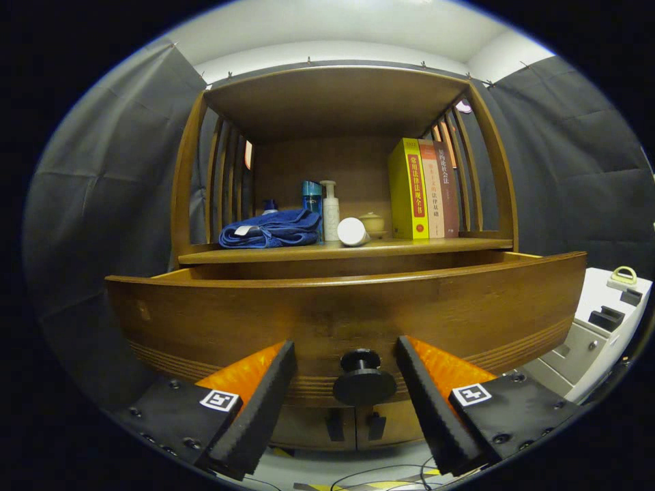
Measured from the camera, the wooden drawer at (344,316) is 14.7 cm away.
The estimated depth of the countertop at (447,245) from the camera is 28.7 cm.
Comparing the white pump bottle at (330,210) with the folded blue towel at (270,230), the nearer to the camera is the folded blue towel.
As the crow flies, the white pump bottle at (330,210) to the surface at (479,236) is 38.9 cm.
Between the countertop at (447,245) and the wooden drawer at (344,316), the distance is 22.0 cm.
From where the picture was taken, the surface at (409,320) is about 14.6 cm away.
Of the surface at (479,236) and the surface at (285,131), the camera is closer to the surface at (479,236).
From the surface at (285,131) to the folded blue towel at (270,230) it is 43.5 cm.
